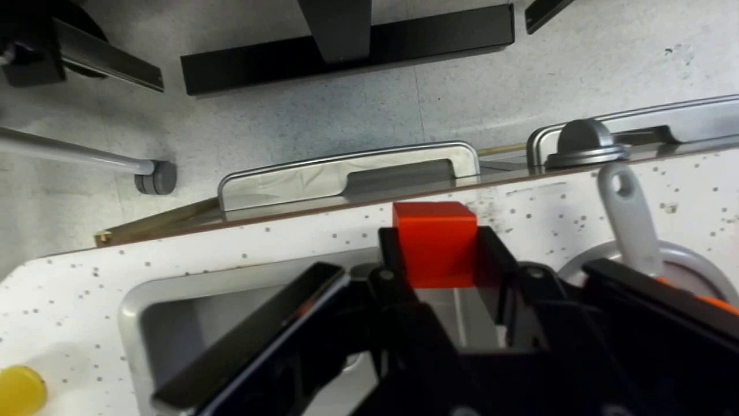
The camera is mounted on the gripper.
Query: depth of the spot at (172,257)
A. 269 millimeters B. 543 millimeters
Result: A
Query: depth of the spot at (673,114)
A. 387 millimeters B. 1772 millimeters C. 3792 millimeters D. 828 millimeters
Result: A
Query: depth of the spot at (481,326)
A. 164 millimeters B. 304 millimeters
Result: B
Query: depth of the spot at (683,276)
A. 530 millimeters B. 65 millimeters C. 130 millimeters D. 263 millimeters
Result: D
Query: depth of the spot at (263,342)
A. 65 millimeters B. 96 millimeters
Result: B
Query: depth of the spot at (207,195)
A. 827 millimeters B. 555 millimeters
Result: A
